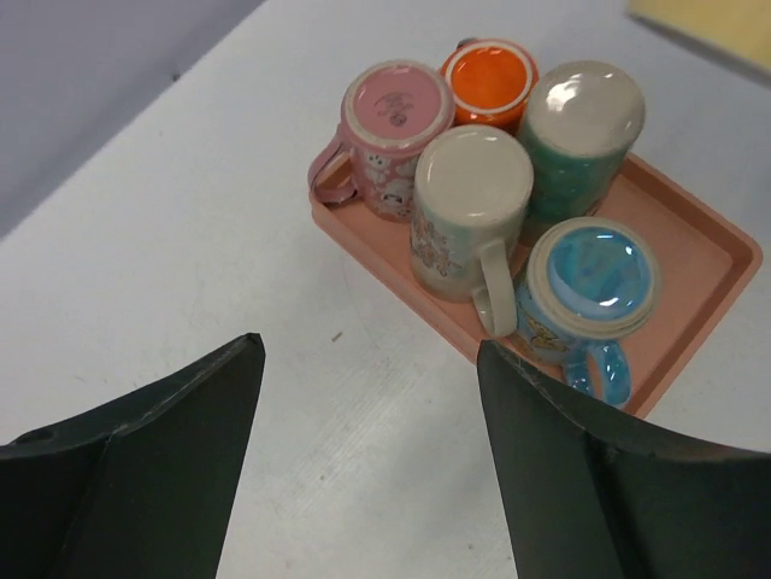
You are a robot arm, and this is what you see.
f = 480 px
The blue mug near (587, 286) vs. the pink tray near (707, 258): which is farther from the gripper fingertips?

The pink tray

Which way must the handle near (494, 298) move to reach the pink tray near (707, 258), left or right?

Right

